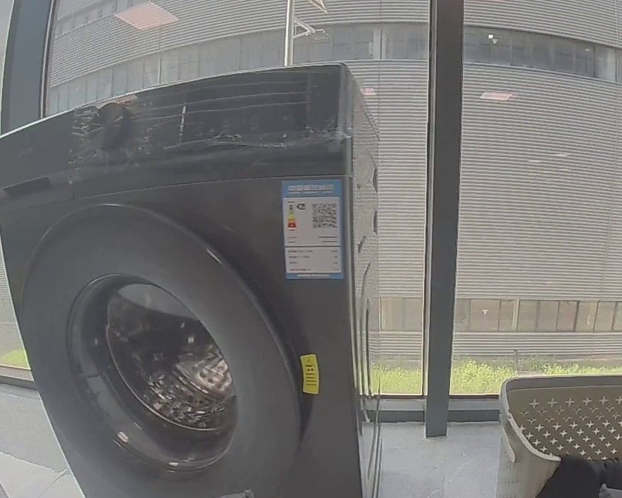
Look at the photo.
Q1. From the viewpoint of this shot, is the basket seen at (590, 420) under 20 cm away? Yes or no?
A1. no

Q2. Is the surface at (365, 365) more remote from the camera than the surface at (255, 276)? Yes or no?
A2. yes

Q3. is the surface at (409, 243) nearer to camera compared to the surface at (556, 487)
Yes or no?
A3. no

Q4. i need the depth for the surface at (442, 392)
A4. 90.7 cm

